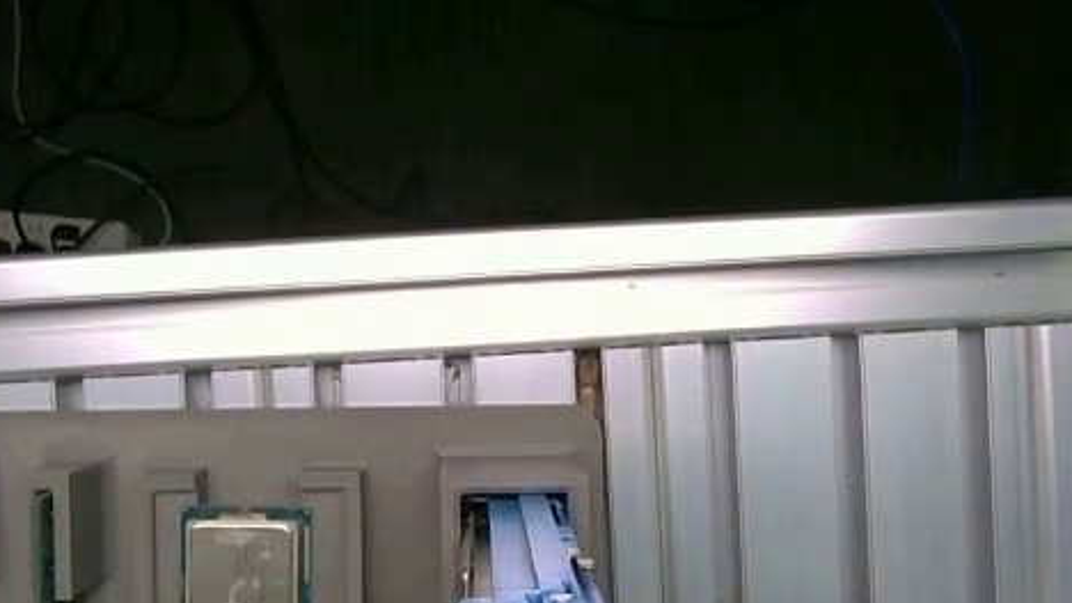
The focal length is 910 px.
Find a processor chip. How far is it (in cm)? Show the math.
Pixel: (243, 555)
Opposite edges: (184, 572), (308, 572)
Size in pixels = 308 − 184 = 124 px
Actual size ≈ 3.5 cm
Distance = focal length × actual size / size in pixels = 910 × 3.5 / 124 = 25.7 cm
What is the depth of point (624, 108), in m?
1.106
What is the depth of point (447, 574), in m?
0.230
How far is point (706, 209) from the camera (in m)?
1.110
